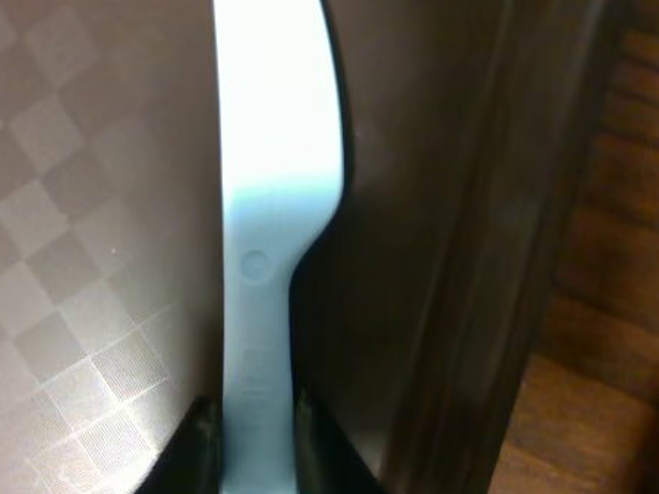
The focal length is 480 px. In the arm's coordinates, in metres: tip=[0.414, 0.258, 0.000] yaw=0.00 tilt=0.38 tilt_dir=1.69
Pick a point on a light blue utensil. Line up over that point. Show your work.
Light blue utensil: at (280, 100)
Spot straight below the gripper: (259, 432)
Gap right in the image ≈ 0.004 m
Gap up in the image ≈ 0.065 m
Image right, in the arm's axes = (cos(yaw), sin(yaw)) = (cos(0.00), sin(0.00)) = (1.000, 0.000)
Image up, in the arm's axes = (-sin(yaw), cos(yaw)) = (0.000, 1.000)
Move = gap right × image right + gap up × image up = 0.004 × (1.000, 0.000) + 0.065 × (0.000, 1.000) = (0.004, 0.065) m
New position = tip + move = (0.414, 0.258) + (0.004, 0.065) = (0.418, 0.323) m
Length of the move = √(0.004² + 0.065²) = 0.065 m
Lined up to begin with (within 0.02 m)? 0.065 ≥ 0.02, so no
